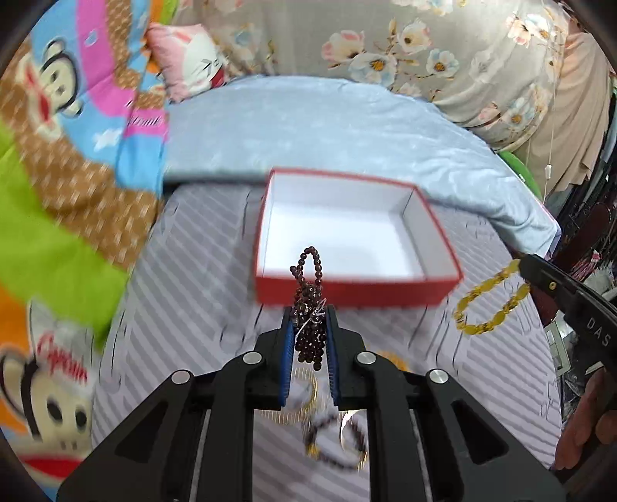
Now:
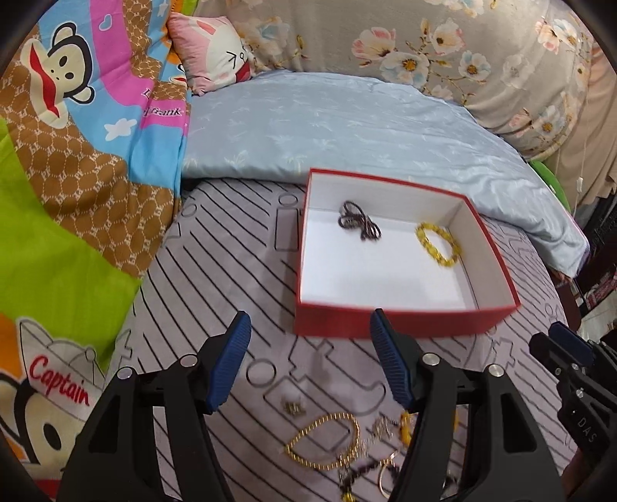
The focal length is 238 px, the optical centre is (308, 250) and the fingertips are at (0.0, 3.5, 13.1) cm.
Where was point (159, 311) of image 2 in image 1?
[146, 295]
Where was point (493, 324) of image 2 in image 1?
[442, 298]
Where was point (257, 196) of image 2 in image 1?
[229, 194]
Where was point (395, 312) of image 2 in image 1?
[346, 282]
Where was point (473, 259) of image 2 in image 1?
[422, 240]
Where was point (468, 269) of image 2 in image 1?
[419, 249]
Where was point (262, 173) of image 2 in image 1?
[232, 174]
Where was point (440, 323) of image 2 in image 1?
[388, 293]
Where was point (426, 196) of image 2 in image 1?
[378, 187]
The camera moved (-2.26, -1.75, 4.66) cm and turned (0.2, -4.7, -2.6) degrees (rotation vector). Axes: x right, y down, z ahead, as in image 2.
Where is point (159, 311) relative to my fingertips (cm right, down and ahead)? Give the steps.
In image 1: (146, 295)
Lens distortion: too large to triangulate
Estimated depth ≈ 20.2 cm
Right of the camera ≈ -15.2 cm
Down from the camera ≈ 6.1 cm
From the fingertips = (right, down, depth) - fingertips = (-15.2, 6.1, 20.2) - (0.0, 3.5, 13.1) = (-15.2, 2.6, 7.1) cm
Would the fingertips close on that exact spot? no
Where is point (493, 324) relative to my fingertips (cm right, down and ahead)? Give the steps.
In image 1: (442, 298)
Lens distortion: too large to triangulate
Estimated depth ≈ 19.2 cm
Right of the camera ≈ 20.2 cm
Down from the camera ≈ 8.1 cm
From the fingertips = (right, down, depth) - fingertips = (20.2, 8.1, 19.2) - (0.0, 3.5, 13.1) = (20.2, 4.6, 6.1) cm
Would the fingertips close on that exact spot? no
